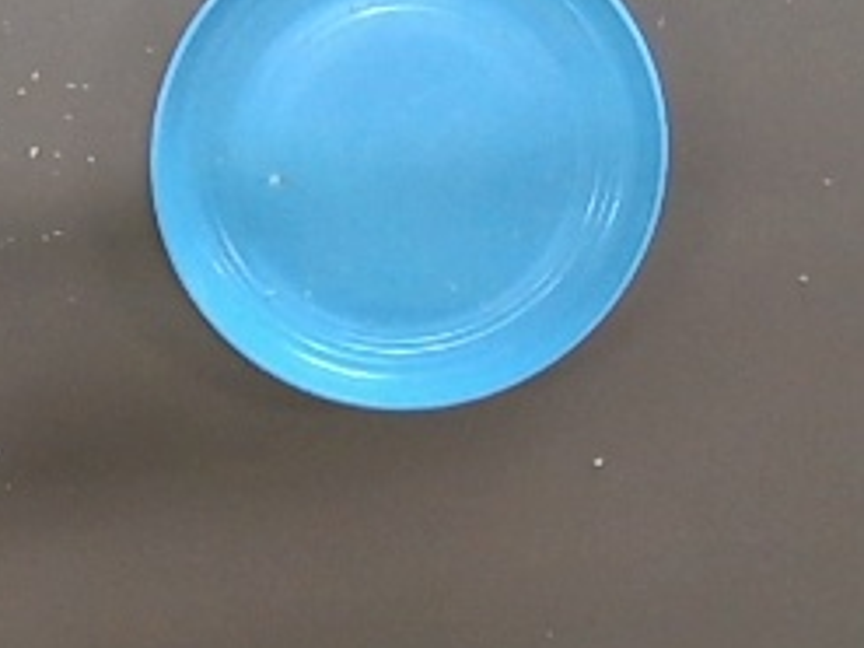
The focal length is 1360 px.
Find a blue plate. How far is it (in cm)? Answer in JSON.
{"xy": [407, 117], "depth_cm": 53.2}
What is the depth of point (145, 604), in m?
0.589
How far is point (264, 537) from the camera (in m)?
0.583
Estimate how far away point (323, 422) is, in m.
0.570
